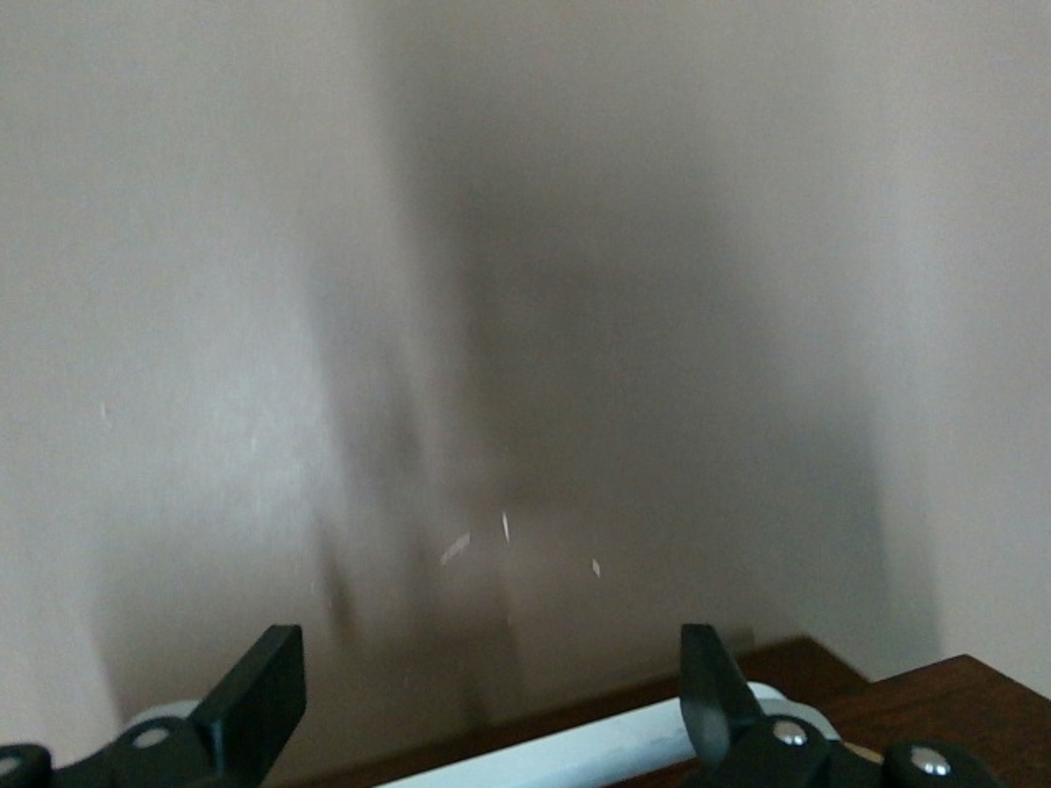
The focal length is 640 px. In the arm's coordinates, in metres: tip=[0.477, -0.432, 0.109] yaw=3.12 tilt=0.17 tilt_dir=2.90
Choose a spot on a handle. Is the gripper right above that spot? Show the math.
Handle: at (573, 759)
Where the gripper would land: (462, 511)
Error right in the image ≈ 0.025 m
Error up in the image ≈ -0.047 m
Image right, in the arm's axes = (cos(yaw), sin(yaw)) = (cos(3.12), sin(3.12)) = (-1.000, 0.022)
Image up, in the arm's axes = (-sin(yaw), cos(yaw)) = (-0.022, -1.000)
Move = error right * image right + error up * image up = 0.025 * (-1.000, 0.022) + (-0.047) * (-0.022, -1.000) = (-0.024, 0.048) m
New position = tip + move = (0.477, -0.432) + (-0.024, 0.048) = (0.453, -0.384) m
Distance to move = sqrt((-0.024)^2 + 0.048^2) = 0.054 m
Lined up (within 0.02 m)? 0.054 >= 0.02, so no
